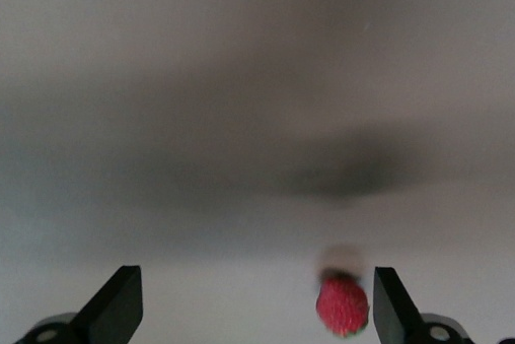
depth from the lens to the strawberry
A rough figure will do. 221 mm
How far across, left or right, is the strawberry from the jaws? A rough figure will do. Right 44 mm
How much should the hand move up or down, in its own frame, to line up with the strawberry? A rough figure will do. Down 44 mm
